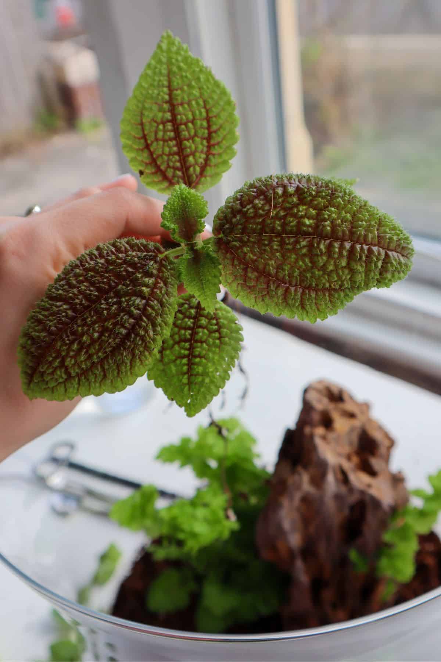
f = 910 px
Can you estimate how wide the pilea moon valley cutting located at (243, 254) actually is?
~12.8cm
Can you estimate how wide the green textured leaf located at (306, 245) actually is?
~4.9cm
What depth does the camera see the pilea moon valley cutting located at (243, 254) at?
~32.5cm
